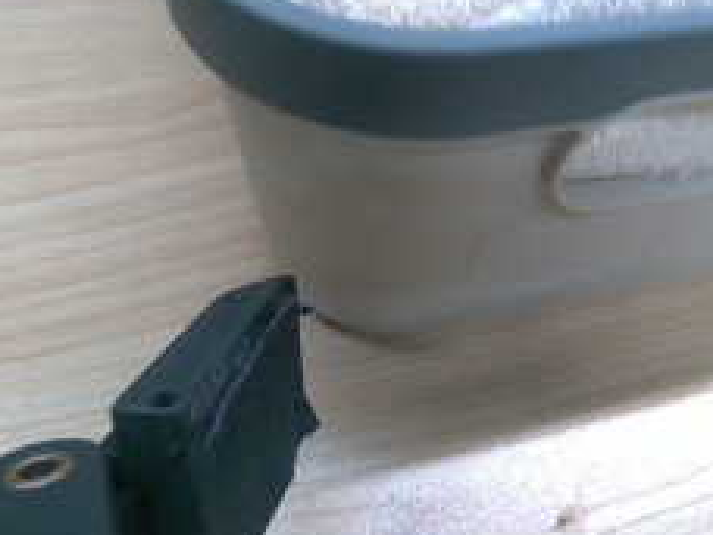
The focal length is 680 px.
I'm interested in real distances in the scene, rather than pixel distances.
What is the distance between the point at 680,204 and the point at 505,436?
0.208 ft

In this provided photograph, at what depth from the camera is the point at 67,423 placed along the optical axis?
0.15 m

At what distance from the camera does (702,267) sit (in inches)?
6.47

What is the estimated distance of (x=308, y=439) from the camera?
0.15 metres

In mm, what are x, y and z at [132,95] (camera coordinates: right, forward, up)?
(-63, 207, 49)

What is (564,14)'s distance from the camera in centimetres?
9.7

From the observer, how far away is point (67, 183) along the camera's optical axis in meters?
0.19

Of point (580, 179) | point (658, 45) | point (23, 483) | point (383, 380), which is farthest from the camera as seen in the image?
point (383, 380)

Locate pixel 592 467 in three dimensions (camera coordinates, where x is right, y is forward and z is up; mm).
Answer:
(53, 145, -45)

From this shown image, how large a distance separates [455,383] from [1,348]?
10.2 centimetres

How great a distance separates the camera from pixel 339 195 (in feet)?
0.37

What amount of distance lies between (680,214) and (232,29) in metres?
0.10

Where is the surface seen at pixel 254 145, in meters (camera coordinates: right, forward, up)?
(-0.016, 0.117, 0.020)

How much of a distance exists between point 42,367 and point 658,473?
0.457 ft

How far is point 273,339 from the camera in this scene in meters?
0.09

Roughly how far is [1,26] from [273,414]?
18.7cm

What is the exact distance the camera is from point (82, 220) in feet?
0.60

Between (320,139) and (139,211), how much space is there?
97mm

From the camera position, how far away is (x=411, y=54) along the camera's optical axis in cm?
8.3

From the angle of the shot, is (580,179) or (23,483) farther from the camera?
(580,179)

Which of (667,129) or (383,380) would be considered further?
(383,380)

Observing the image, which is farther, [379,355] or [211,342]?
[379,355]

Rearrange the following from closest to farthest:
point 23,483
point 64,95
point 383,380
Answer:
point 23,483, point 383,380, point 64,95
